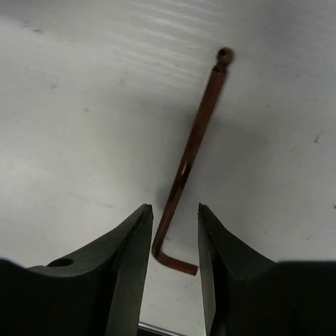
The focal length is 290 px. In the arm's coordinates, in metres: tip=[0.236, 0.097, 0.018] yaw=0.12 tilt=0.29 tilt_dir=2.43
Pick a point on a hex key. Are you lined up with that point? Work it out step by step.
Hex key: pixel (190, 157)
Where the gripper would land: (178, 198)
Gap right in the picture ≈ 0.006 m
Gap up in the picture ≈ 0.028 m
Picture right, in the arm's axes = (cos(yaw), sin(yaw)) = (cos(0.12), sin(0.12)) = (0.993, 0.120)
Picture up, in the arm's axes = (-sin(yaw), cos(yaw)) = (-0.120, 0.993)
Move = gap right * picture right + gap up * picture up = 0.006 * (0.993, 0.120) + 0.028 * (-0.120, 0.993) = (0.003, 0.029) m
Target = tip + move = (0.236, 0.097) + (0.003, 0.029) = (0.239, 0.126) m
Distance to move = sqrt(0.003^2 + 0.029^2) = 0.029 m
Lined up (within 0.02 m)? 0.029 >= 0.02, so no
